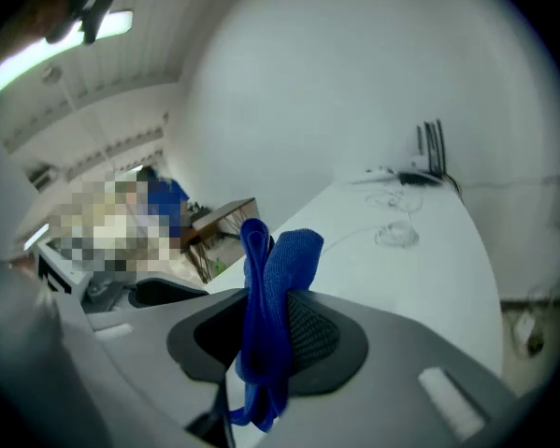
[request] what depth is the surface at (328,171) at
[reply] 0.887 meters
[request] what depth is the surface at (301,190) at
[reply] 1.104 meters
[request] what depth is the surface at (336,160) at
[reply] 0.815 meters
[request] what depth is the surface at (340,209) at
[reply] 0.506 meters
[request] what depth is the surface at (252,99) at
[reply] 0.868 meters
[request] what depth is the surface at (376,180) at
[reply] 0.593 meters
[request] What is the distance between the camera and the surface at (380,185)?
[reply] 0.539 meters
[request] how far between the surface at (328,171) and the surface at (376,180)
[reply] 0.354 meters
